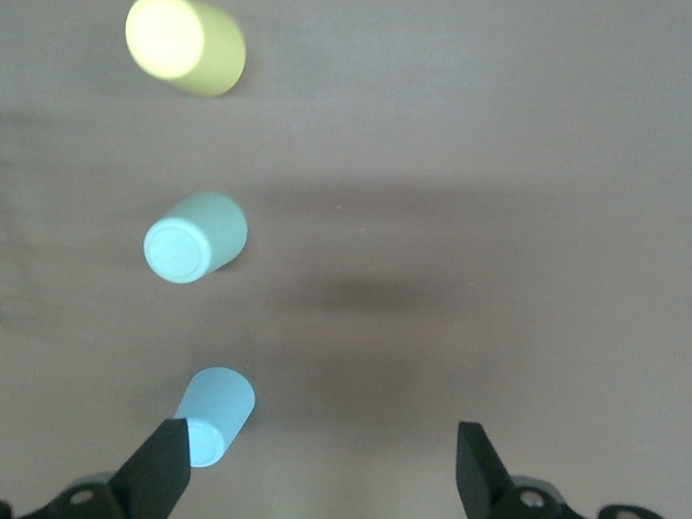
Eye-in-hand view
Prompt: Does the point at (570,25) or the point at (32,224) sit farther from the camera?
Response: The point at (32,224)

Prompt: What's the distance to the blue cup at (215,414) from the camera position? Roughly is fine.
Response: About 44 centimeters

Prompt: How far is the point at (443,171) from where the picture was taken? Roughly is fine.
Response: About 43 centimeters

